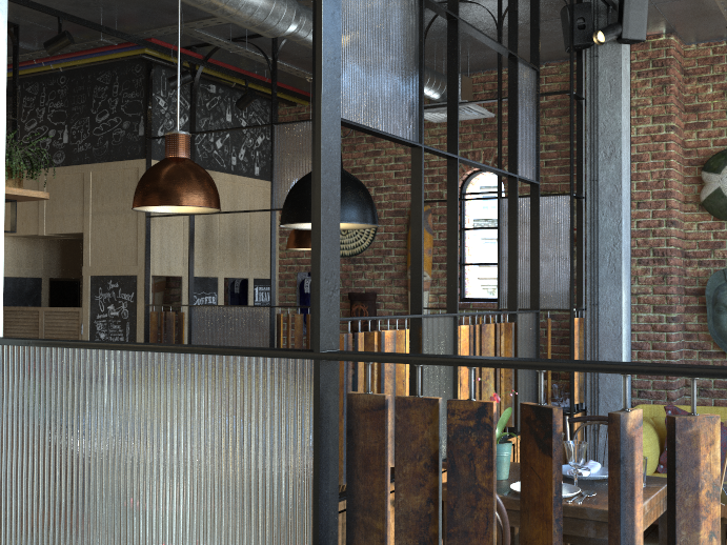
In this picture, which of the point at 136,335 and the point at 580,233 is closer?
the point at 580,233

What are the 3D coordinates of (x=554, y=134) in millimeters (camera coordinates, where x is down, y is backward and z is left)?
(-1071, -7235, -1476)

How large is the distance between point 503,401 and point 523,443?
3.32 meters

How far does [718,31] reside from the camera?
645cm

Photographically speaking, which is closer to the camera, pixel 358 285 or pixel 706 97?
pixel 706 97

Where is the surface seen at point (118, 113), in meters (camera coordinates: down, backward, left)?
(-1.23, -7.10, 1.90)

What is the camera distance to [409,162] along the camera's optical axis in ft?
25.7

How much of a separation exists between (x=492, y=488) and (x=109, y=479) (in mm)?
629

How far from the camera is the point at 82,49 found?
632cm

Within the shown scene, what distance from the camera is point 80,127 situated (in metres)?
7.30

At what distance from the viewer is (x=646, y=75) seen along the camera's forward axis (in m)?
6.55

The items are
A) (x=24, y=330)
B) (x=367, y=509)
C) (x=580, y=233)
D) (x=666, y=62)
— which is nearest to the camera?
(x=367, y=509)

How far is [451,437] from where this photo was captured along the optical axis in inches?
45.5

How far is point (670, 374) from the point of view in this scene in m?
1.02

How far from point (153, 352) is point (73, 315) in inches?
245

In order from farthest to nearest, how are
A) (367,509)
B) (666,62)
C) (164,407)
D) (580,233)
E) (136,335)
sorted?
1. (136,335)
2. (666,62)
3. (580,233)
4. (164,407)
5. (367,509)

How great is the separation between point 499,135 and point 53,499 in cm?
443

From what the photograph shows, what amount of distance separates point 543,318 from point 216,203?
4.07 meters

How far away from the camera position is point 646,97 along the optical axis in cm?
655

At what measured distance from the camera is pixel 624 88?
18.1 ft

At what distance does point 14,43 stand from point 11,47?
25.6 inches

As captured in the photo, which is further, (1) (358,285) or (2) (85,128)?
(1) (358,285)

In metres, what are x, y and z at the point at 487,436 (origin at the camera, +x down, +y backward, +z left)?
(0.20, -1.14, -0.15)
